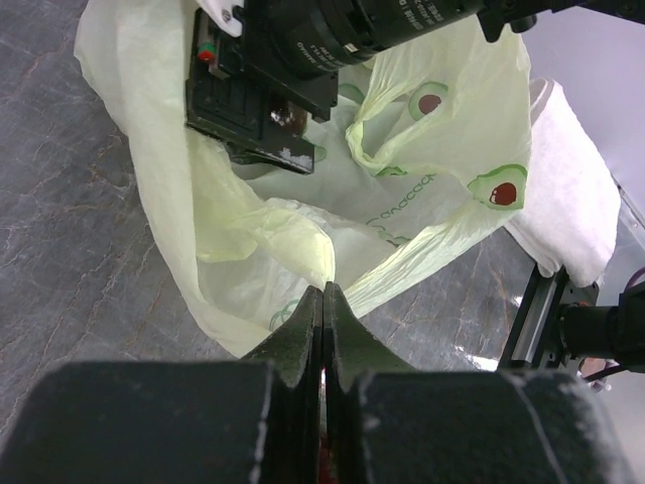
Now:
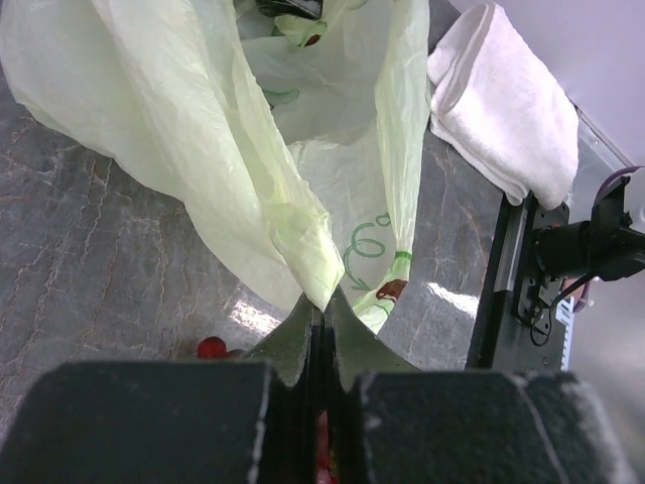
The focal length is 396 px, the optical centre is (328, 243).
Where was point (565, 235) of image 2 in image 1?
[592, 317]
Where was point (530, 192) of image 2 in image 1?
[562, 267]
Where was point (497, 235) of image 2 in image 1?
[523, 304]
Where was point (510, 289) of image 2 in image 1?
[528, 360]
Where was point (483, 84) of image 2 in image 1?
[532, 157]
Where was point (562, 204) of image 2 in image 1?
[593, 283]
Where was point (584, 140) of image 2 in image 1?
[623, 221]
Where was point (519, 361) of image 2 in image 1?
hidden
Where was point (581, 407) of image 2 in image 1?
on the gripper
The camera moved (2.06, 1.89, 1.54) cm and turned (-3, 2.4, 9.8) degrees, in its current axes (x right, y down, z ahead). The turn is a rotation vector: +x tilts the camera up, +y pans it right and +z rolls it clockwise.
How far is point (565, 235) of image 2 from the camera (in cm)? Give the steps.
Match in image 1: (592, 317)
Lens distortion: small
With the camera's turn undone = (592, 317) rotated by (3, -2.4, -9.8) degrees = (574, 251)
Disparity in y = 251 - 235 = 16 px
Pixels from centre = 251 - 243 = 8 px
Depth = (focal length * move down - pixels from centre * move ahead) / disparity = (396 * 1.89 - 8 * 1.54) / 16 = (748.44 - 12.32) / 16 = 736.12 / 16 = 46.0 cm
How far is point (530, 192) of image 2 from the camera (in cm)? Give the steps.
Match in image 1: (562, 267)
Lens distortion: small
With the camera's turn undone = (562, 267) rotated by (3, -2.4, -9.8) degrees = (539, 208)
Disparity in y = 208 - 192 = 16 px
Pixels from centre = 208 - 243 = -35 px
Depth = (focal length * move down - pixels from centre * move ahead) / disparity = (396 * 1.89 - (-35) * 1.54) / 16 = (748.44 - (-53.9)) / 16 = 802.34 / 16 = 50.1 cm
